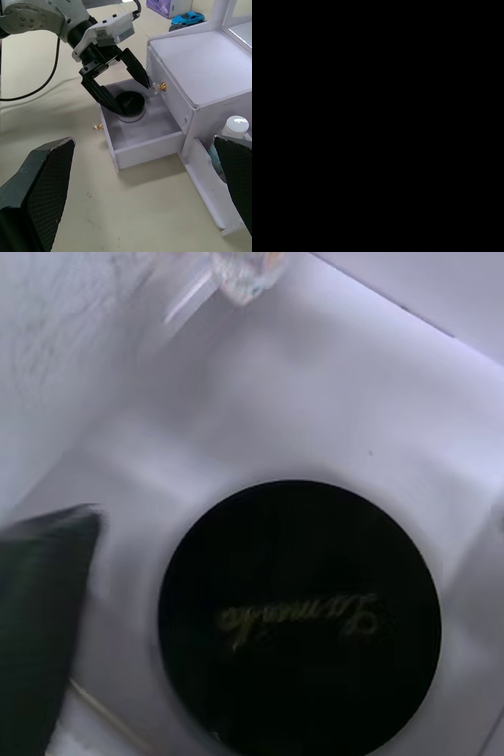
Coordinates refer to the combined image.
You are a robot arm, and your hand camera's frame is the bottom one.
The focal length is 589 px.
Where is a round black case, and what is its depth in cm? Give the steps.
Position in the image: (299, 622)
Edge pixels: (159, 625), (439, 625)
Span in pixels = 439 - 159 = 280 px
Actual span ~ 5.1 cm
Distance from the camera = focal length * actual span / span in pixels = 589 * 5.1 / 280 = 10.7 cm
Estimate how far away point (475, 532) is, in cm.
14.2
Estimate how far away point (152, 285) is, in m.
0.092
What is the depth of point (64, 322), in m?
0.080
